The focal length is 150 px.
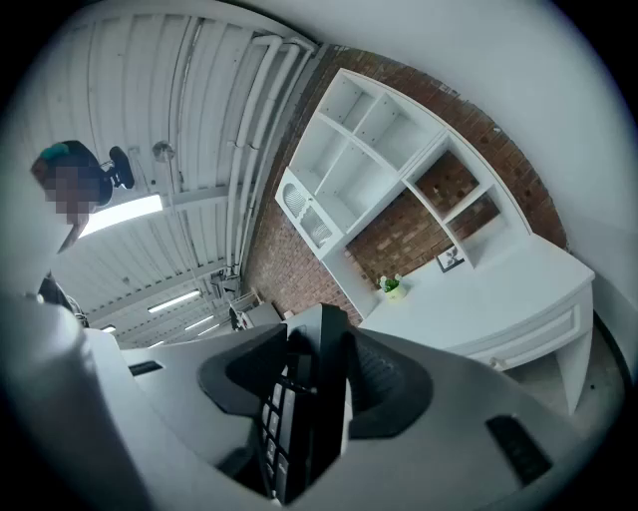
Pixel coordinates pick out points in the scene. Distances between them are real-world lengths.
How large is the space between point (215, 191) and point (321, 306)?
2.267 metres

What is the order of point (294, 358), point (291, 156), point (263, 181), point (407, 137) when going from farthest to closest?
point (263, 181) > point (291, 156) > point (407, 137) > point (294, 358)

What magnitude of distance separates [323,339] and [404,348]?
4.9 centimetres

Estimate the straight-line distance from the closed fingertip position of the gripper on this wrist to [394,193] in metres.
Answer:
0.803

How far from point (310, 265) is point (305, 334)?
1630 mm

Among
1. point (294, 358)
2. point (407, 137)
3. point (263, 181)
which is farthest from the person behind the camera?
point (263, 181)

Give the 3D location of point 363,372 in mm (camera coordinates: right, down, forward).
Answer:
(26, 72, 75)

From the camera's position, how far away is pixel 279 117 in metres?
1.098

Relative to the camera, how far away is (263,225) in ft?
7.160

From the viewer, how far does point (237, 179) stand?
153.3 cm

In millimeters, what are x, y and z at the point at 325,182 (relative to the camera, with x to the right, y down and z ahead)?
(34, -425, 856)

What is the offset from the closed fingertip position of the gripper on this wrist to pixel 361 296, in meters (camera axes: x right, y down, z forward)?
(0.314, 0.272, 0.963)

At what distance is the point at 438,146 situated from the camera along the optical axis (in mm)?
433

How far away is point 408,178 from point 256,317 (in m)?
2.846

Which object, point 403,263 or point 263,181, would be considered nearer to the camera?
point 403,263

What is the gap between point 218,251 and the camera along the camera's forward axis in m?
2.808

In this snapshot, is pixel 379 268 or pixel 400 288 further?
pixel 379 268

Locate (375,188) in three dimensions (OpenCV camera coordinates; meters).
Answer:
(0.347, -0.405, 0.870)

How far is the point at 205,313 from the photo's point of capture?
3657mm

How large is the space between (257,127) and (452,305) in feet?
6.219

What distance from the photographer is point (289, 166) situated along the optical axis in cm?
96.2

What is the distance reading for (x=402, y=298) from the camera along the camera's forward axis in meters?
0.872

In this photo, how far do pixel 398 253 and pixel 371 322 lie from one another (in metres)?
0.522

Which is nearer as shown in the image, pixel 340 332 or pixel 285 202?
pixel 340 332

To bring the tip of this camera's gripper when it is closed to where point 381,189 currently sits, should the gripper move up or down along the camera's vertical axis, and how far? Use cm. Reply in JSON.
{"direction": "up", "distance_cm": 44.4}

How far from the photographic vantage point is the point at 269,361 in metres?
0.081

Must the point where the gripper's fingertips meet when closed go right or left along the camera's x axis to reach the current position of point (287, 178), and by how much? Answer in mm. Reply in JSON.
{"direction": "left", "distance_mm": 223}
